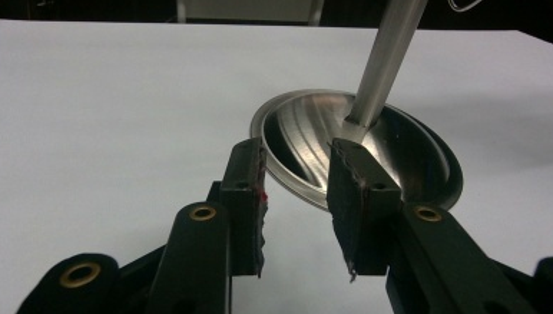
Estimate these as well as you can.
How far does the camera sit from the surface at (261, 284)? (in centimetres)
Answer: 13.0 centimetres
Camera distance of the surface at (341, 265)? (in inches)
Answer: 5.6 inches
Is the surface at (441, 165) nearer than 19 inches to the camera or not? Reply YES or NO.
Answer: YES
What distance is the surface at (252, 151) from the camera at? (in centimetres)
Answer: 9.4 centimetres
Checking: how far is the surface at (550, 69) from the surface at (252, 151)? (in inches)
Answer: 20.8 inches
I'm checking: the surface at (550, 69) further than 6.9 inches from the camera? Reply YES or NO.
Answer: YES
